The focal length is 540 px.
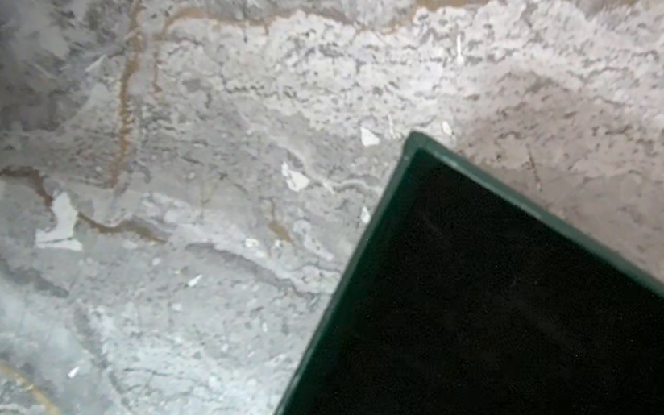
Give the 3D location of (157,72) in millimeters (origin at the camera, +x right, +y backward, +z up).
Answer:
(-39, -147, 30)

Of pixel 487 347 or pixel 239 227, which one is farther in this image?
pixel 239 227

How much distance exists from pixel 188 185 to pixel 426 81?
0.062 meters

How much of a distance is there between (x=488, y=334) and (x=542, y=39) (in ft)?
0.205

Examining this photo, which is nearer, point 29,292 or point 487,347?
point 487,347

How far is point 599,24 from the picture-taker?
111 mm

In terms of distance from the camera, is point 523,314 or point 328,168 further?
point 328,168

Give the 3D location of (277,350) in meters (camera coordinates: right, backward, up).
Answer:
(-0.011, -0.133, -0.032)

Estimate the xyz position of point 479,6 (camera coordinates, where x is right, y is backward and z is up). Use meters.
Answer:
(0.034, -0.120, 0.042)

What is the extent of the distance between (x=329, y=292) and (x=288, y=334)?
14 mm

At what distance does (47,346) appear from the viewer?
0.154 m

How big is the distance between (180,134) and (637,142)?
107 millimetres

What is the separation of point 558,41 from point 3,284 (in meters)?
0.147

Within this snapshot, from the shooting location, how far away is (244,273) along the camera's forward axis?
13.7 cm

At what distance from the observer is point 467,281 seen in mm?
113

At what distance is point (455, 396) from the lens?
11.3 centimetres

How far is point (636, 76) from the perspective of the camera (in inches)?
4.23

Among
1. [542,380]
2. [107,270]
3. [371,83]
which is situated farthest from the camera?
[107,270]

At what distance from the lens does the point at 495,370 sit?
0.111 m

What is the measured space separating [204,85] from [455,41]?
0.200ft

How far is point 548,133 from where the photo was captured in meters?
0.114

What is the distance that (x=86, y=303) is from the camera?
0.494 feet

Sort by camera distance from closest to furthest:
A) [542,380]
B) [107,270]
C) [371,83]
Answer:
1. [542,380]
2. [371,83]
3. [107,270]
